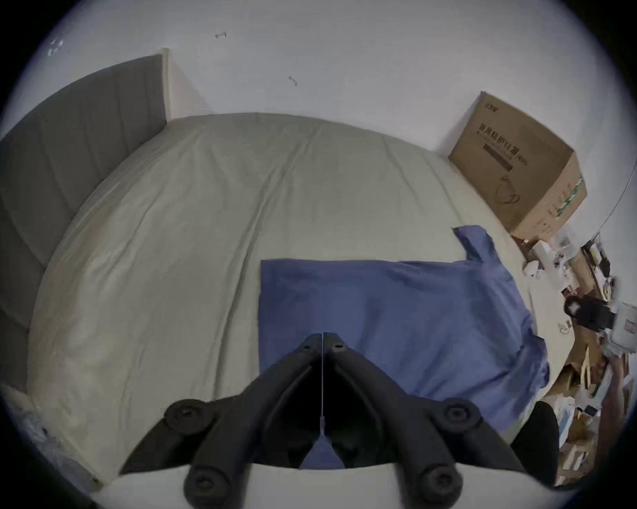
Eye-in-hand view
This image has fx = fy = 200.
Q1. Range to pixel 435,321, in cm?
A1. Approximately 26.3 centimeters

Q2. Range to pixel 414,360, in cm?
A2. Approximately 22.0 centimeters

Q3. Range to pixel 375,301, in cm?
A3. Approximately 26.7 centimeters

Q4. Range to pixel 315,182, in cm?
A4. Approximately 41.4 centimeters

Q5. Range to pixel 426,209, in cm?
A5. Approximately 45.3 centimeters

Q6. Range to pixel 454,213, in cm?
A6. Approximately 48.4 centimeters

